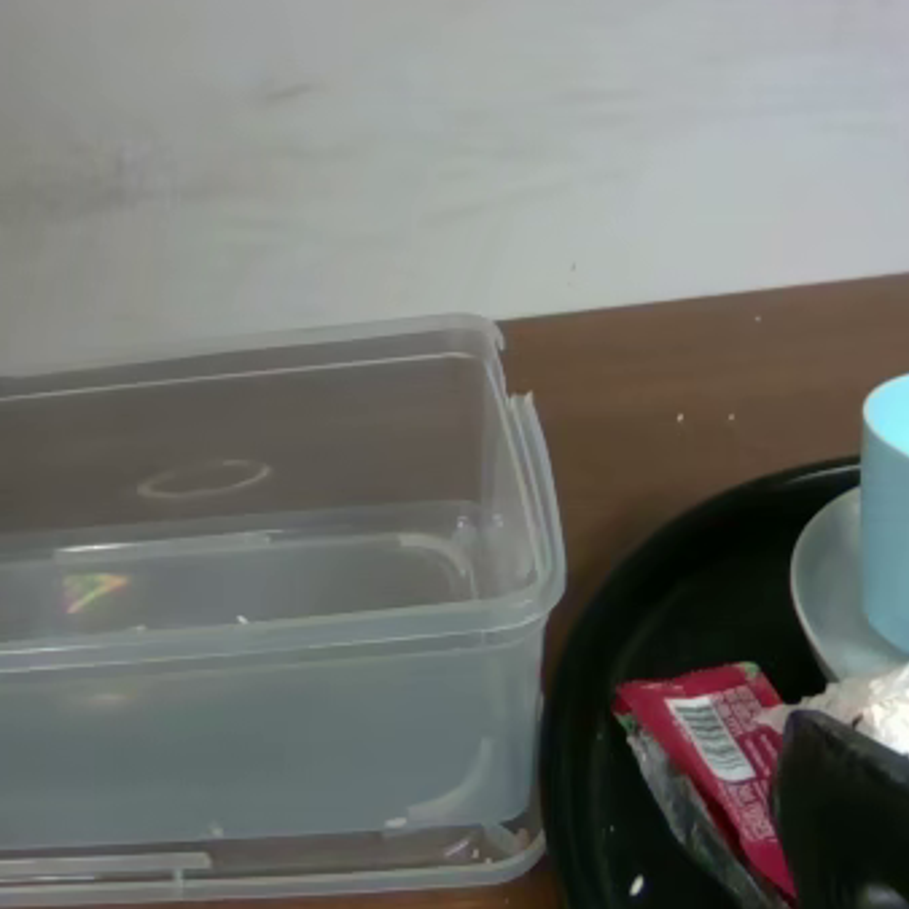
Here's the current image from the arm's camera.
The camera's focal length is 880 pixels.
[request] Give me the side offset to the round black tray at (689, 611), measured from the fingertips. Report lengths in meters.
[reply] Right by 0.132m.
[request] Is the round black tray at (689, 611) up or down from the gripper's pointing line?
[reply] Down.
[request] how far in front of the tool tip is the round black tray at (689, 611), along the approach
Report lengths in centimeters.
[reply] Roughly 21.0cm.
